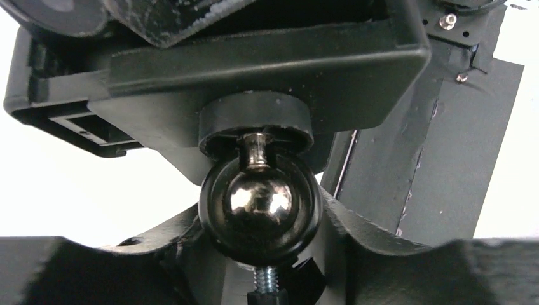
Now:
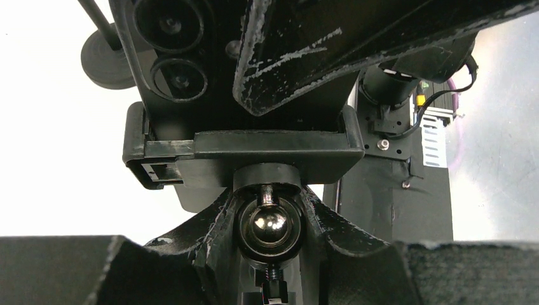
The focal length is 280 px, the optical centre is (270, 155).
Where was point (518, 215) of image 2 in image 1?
out of view
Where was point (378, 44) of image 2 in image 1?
moved
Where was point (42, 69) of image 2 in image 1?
out of view
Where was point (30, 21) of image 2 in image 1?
out of view
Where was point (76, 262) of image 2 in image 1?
on the gripper
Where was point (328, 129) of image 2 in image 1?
moved
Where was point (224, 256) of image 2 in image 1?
on the gripper
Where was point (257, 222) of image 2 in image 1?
moved
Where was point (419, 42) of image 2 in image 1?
moved
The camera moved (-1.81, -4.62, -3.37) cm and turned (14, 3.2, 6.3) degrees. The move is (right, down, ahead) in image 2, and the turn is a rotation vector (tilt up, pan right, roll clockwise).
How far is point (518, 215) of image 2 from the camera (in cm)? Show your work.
In image 1: out of view, so can't triangulate
Depth by eye ~ 29.9 cm
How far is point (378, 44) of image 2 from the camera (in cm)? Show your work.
In image 1: it moved, so can't triangulate
Depth by eye ~ 6.6 cm
